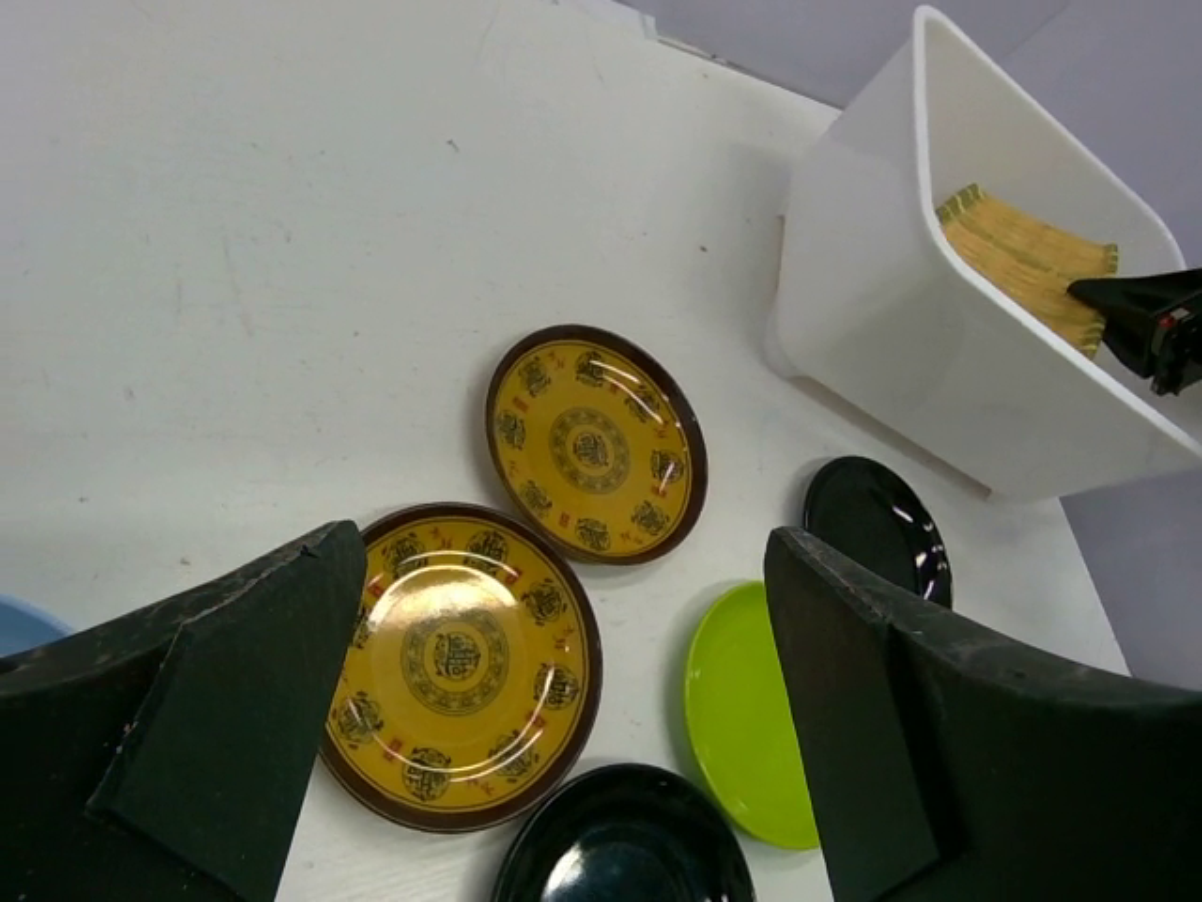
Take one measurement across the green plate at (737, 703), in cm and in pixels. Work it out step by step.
Actual size ≈ 12.9 cm
Opposite edges: (714, 604), (765, 841)
Size in the image = sqrt((765 - 714)^2 + (841 - 604)^2) = 242 px
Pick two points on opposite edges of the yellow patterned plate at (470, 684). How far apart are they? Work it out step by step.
Actual size ≈ 14.9 cm
Opposite edges: (437, 832), (502, 515)
Size in the image = sqrt((502 - 437)^2 + (832 - 515)^2) = 324 px
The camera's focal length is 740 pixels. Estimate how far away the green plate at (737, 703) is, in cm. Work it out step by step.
Distance = focal length * actual size / size in the image = 740 * 12.9 / 242 = 39.4 cm
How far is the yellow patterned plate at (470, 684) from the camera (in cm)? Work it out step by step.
Distance = focal length * actual size / size in the image = 740 * 14.9 / 324 = 34.0 cm
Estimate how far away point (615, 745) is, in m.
0.387
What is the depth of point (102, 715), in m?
0.072
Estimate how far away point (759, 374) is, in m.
0.551
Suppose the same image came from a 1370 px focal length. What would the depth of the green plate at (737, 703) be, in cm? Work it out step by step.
Distance = focal length * actual size / size in the image = 1370 * 12.9 / 242 = 73.0 cm
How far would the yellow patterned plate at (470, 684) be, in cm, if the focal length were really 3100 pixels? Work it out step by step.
Distance = focal length * actual size / size in the image = 3100 * 14.9 / 324 = 142.6 cm
